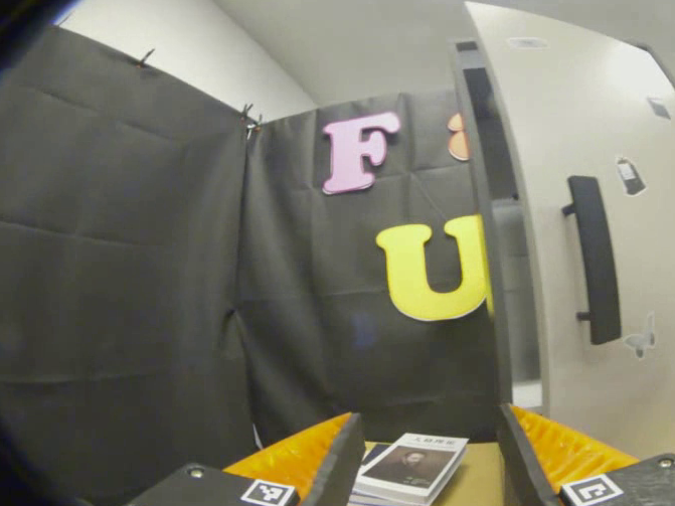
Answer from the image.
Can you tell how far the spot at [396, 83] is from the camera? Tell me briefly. 99.3 in, roughly.
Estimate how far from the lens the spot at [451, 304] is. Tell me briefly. Depth: 36.0 in.
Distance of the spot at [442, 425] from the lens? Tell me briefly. 34.4 in, roughly.
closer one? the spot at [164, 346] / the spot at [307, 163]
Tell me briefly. the spot at [164, 346]
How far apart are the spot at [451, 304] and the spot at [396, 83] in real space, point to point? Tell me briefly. My estimate is 98.8 in.
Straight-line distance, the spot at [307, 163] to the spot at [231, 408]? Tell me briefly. About 41.4 in, straight-line.
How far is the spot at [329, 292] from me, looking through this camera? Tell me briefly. 42.2 in.
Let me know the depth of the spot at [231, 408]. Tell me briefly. Maybe 37.6 in.
